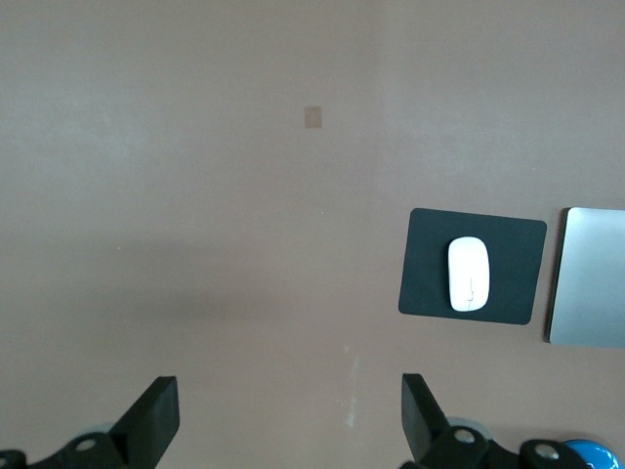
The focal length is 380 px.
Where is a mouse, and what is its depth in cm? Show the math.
Location: (467, 254)
Edge pixels: (469, 236), (469, 311)
Size in pixels = 311 − 236 = 75 px
True size ≈ 11.0 cm
Depth = focal length × true size / size in pixels = 380 × 11.0 / 75 = 55.7 cm
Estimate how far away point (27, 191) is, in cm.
55.0
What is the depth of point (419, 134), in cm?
54.1
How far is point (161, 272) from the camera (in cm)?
56.7
